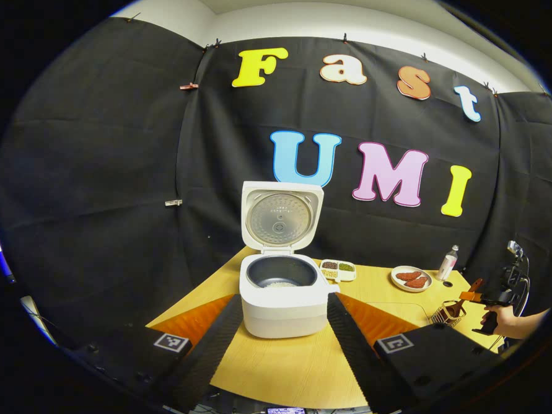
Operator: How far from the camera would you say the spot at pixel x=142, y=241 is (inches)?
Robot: Estimated at 30.9 in.
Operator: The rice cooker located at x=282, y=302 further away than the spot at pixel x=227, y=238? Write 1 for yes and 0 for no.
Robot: 0
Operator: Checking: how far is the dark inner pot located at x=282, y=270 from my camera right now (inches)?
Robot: Roughly 24.5 in from the viewpoint.
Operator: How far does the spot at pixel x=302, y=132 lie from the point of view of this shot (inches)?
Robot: Maybe 34.2 in.
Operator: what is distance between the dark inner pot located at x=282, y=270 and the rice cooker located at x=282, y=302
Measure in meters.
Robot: Estimated: 0.268 m.
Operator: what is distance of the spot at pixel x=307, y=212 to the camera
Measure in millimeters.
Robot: Looks like 595 mm.
